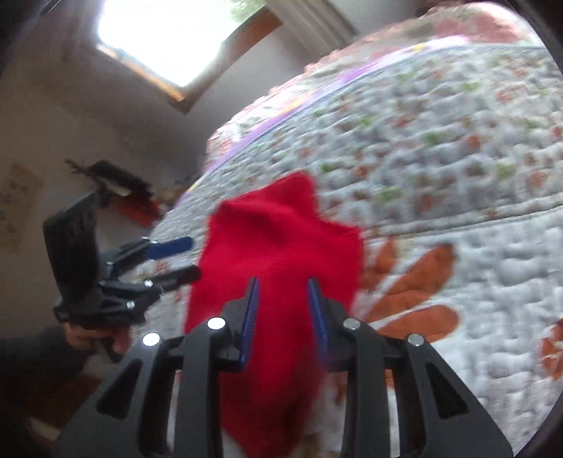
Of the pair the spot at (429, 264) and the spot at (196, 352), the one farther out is the spot at (429, 264).
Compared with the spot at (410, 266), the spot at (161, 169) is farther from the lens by 88.9in.
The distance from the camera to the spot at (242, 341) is 3.0in.
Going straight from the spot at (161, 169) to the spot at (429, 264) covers 116.1in.
